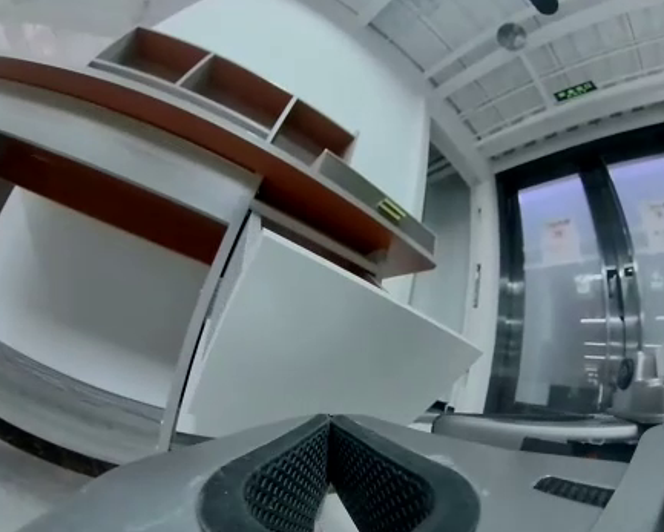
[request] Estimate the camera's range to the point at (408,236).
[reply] 331 mm.
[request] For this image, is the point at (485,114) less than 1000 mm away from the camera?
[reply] No.
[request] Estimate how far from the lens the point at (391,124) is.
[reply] 1165 mm.
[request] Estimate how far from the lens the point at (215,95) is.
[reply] 650 mm.
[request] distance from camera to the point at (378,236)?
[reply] 335 mm.
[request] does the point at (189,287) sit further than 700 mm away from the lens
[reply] No.
